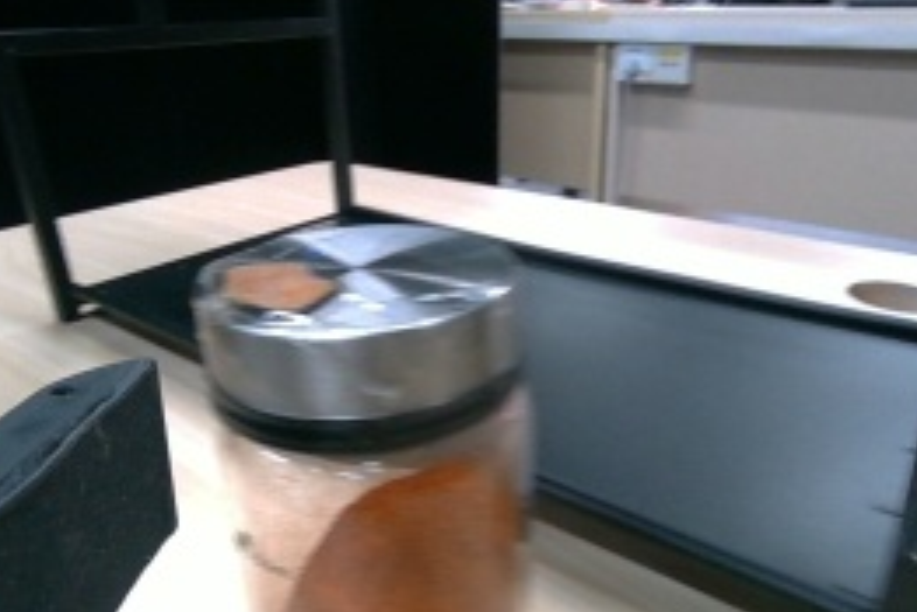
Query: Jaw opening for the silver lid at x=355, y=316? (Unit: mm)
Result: It measures about 26 mm.
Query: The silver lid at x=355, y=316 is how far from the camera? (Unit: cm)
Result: About 6.0 cm from the camera.
